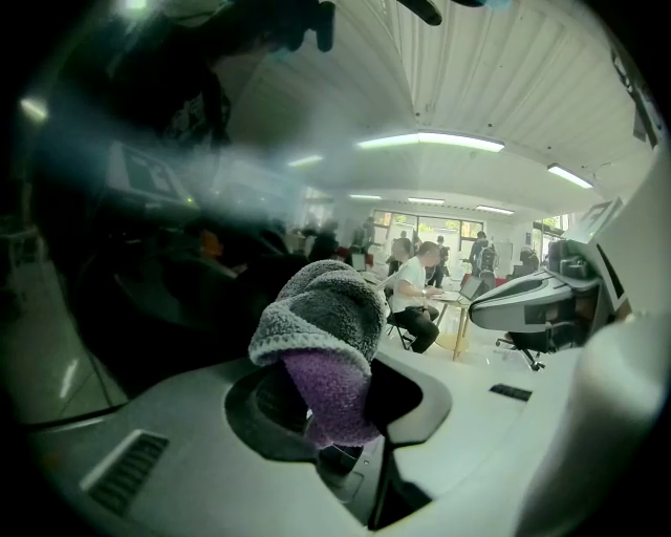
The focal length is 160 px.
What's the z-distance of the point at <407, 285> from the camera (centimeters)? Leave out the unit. 146.1
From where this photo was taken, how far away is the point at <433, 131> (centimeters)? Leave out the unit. 145.9
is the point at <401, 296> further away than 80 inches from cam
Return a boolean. false
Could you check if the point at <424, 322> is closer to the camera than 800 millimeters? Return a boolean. false
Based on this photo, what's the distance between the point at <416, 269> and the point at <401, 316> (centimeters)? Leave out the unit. 51.5
